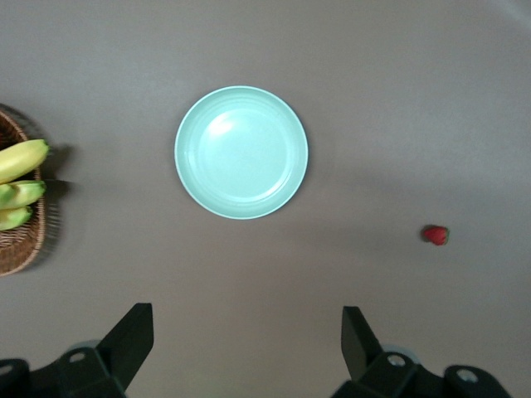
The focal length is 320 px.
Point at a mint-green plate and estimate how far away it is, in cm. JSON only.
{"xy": [242, 144], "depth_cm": 49.9}
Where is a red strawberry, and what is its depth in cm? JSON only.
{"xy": [437, 235], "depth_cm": 51.0}
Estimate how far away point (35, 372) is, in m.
0.104
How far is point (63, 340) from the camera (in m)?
0.575
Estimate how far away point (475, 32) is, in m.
0.471
